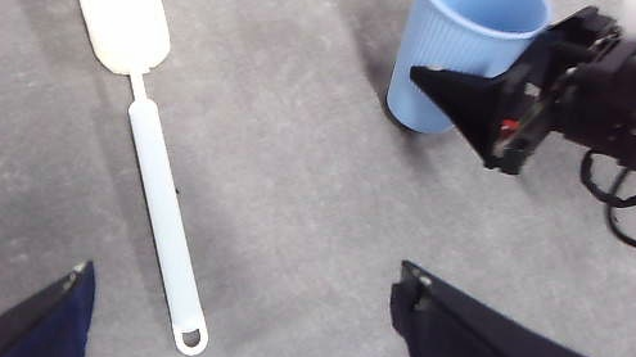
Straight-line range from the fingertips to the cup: 0.293m.
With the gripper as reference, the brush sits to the left.
